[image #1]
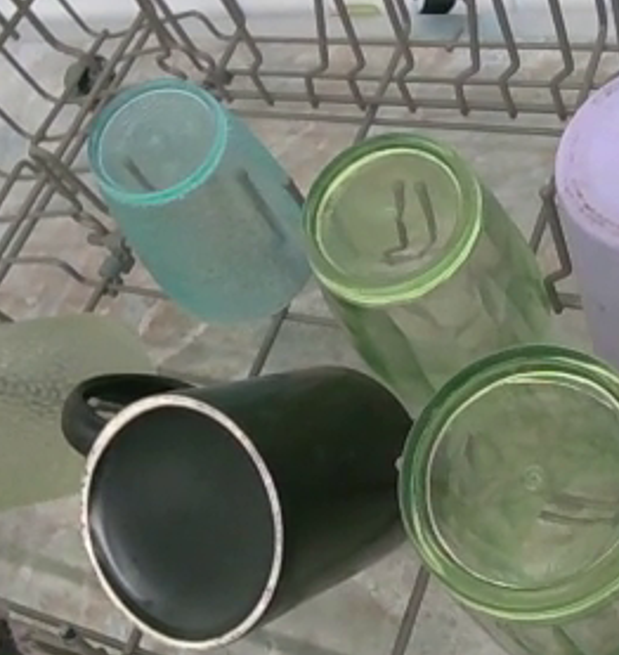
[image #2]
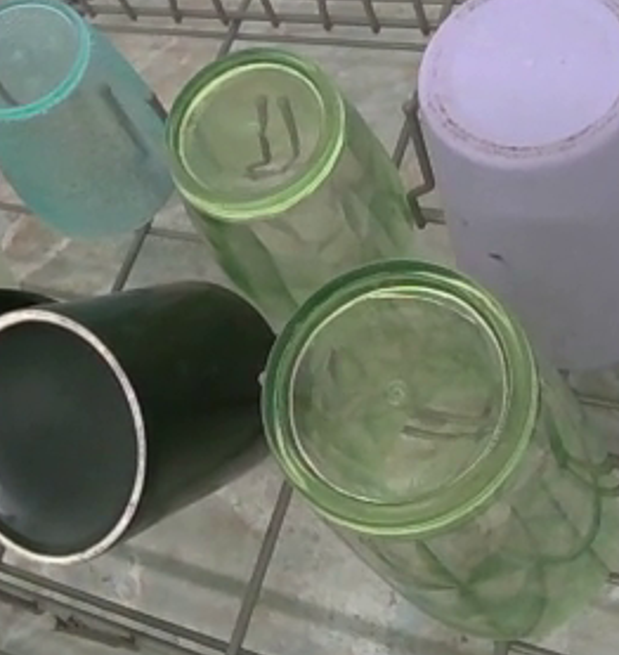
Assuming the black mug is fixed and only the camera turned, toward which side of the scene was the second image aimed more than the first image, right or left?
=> Right.
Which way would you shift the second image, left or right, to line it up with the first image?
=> Right.
